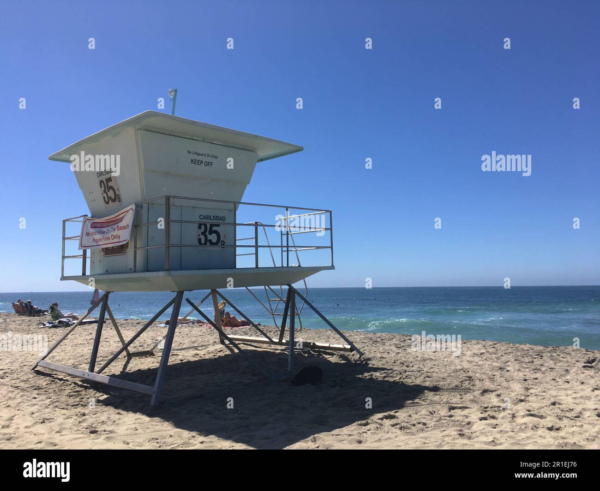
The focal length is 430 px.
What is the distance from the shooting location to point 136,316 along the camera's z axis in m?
49.1

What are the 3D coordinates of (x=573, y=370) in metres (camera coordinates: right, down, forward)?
(6.66, 3.05, 10.60)

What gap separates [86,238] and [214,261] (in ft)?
10.4

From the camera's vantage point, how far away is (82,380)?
10188 millimetres

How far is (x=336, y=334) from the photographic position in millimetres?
18453

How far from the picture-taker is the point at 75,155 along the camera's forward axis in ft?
34.2

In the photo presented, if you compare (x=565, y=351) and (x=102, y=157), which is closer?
(x=102, y=157)

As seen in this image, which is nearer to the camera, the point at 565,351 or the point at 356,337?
the point at 565,351

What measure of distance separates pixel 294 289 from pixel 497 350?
6.93 m

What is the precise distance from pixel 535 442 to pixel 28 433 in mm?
7372

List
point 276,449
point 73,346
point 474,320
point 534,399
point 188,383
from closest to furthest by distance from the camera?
point 276,449, point 534,399, point 188,383, point 73,346, point 474,320

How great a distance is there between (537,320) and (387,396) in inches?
1375

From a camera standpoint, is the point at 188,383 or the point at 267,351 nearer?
the point at 188,383

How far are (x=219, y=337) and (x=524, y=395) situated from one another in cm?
1074

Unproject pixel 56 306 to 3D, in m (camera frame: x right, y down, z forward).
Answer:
(-13.40, 3.38, 23.92)

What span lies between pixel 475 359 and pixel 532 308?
48.6 m

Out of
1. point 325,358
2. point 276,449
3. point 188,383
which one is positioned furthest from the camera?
point 325,358

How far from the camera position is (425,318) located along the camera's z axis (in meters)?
44.3

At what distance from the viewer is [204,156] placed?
9.87 metres

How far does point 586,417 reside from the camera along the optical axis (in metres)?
7.11

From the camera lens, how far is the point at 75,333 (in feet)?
61.5

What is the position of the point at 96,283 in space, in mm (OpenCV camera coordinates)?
(-4767, 887, 10188)

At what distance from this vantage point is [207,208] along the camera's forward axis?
10055mm
